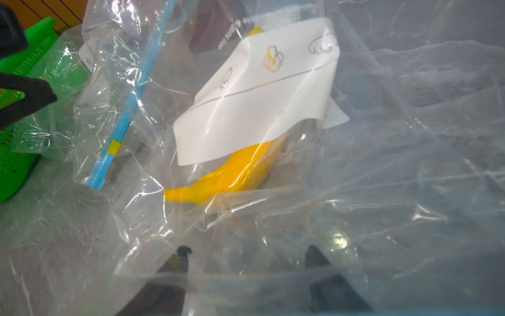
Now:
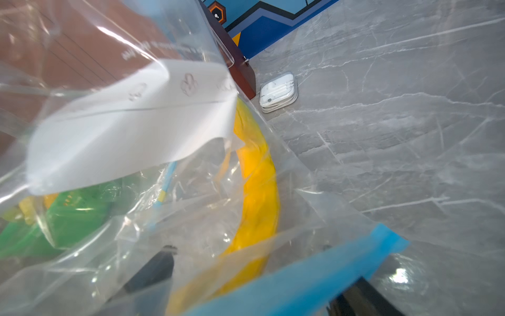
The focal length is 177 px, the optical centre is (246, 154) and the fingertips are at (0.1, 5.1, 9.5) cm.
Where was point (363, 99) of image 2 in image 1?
[393, 44]
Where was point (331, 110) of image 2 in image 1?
[349, 56]
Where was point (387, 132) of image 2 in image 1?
[426, 87]
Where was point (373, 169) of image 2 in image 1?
[407, 131]
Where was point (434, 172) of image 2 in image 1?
[490, 139]
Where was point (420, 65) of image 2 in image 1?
[469, 8]
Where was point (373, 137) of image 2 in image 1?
[406, 92]
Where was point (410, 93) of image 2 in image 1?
[456, 41]
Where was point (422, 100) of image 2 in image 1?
[472, 50]
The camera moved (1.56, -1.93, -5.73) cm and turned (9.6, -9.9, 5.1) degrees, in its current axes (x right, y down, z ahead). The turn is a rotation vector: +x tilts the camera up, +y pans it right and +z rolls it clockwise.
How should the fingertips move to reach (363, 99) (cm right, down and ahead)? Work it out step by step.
Same point in image 1: (393, 44)
Lens distortion: small
Corrected for the turn = (393, 44) rotated by (-9.6, 9.9, -5.1) degrees = (424, 53)
Parallax in x = 424 - 363 = 61 px
Pixels from centre = 424 - 246 = 178 px
Depth = (focal length * move right - pixels from centre * move ahead) / parallax = (177 * 1.56 - 178 * (-5.73)) / 61 = (276.12 - (-1019.94)) / 61 = 1296.06 / 61 = 21.2 cm
Right of the camera: about 14.0 cm
Down from the camera: about -6.2 cm
From the fingertips = (right, down, depth) - fingertips = (14.0, -6.2, 21.2) - (0.1, 5.1, 9.5) = (13.9, -11.3, 11.7) cm
Between the fingers? no
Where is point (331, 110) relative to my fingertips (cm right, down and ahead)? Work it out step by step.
Same point in image 1: (349, 56)
Lens distortion: small
Corrected for the turn = (349, 56) rotated by (-9.6, 9.9, -5.1) degrees = (375, 73)
Parallax in x = 375 - 331 = 44 px
Pixels from centre = 375 - 246 = 129 px
Depth = (focal length * move right - pixels from centre * move ahead) / parallax = (177 * 1.56 - 129 * (-5.73)) / 44 = (276.12 - (-739.17)) / 44 = 1015.29 / 44 = 23.1 cm
Right of the camera: about 11.1 cm
Down from the camera: about -5.3 cm
From the fingertips = (right, down, depth) - fingertips = (11.1, -5.3, 23.1) - (0.1, 5.1, 9.5) = (11.0, -10.4, 13.6) cm
Between the fingers? no
